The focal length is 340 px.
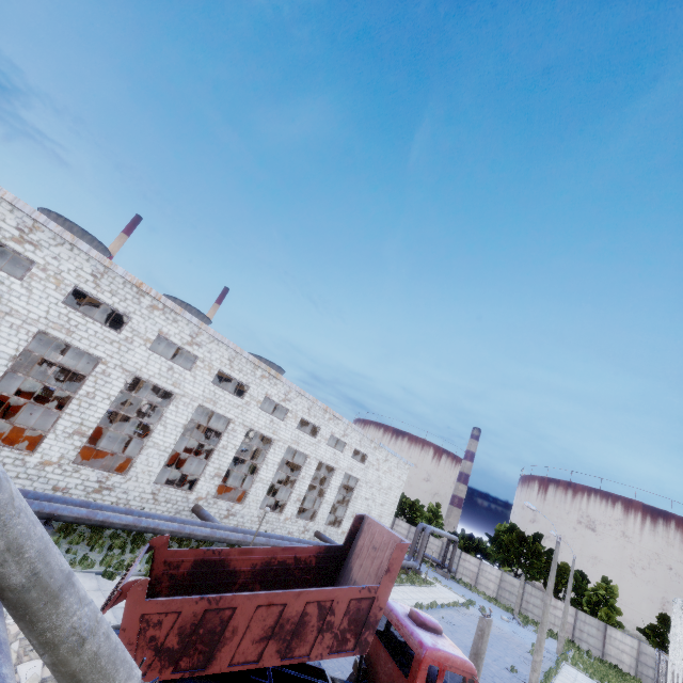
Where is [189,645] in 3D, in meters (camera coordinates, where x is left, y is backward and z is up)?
(3.25, -7.31, -6.50)

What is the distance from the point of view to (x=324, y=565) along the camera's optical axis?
11258 mm

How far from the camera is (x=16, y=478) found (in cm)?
1558

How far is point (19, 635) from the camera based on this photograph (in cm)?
736

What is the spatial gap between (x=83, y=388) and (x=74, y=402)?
2.48ft

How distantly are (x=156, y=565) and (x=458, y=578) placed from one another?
178ft

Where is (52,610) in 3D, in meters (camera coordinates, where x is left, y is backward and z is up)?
(1.81, -2.14, -1.69)

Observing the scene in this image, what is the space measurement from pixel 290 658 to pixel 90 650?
24.8 feet

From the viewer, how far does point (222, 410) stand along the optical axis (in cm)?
2314

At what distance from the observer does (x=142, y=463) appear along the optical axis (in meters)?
19.6

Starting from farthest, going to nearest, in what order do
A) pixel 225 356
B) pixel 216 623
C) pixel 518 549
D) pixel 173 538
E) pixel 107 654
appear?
pixel 518 549 → pixel 225 356 → pixel 173 538 → pixel 216 623 → pixel 107 654

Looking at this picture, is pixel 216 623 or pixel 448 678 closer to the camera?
pixel 216 623

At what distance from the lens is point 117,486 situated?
18.8m

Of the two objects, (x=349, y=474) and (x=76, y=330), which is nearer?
(x=76, y=330)

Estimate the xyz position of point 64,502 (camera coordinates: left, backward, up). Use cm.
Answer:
(1154, -1423, -669)

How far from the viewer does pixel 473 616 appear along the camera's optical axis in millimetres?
32344

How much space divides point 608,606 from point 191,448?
54986mm

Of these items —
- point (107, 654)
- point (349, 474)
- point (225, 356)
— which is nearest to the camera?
point (107, 654)

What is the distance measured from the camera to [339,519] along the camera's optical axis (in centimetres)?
3544

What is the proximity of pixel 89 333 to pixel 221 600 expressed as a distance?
1506 centimetres

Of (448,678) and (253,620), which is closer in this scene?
(253,620)

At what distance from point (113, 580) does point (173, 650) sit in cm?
761

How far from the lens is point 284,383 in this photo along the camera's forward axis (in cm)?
2703
